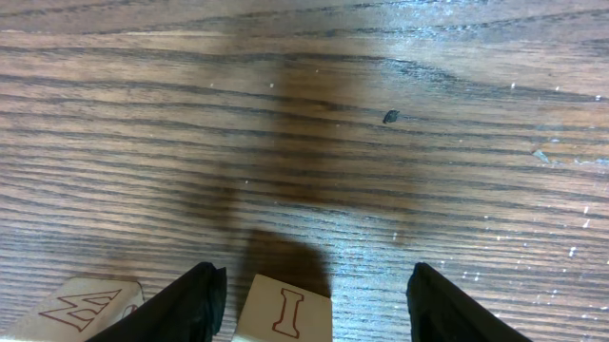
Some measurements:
What's the horizontal offset of the white cube located at <286, 313> from the tool tip in this view?
left by 0.005 m
Tell me how far into the scene the white cube located at <286, 313> sits, measured from the camera.
0.103 m
Identify whether the end effector should move up or down in the wrist image to point at the white cube located at <286, 313>.
down
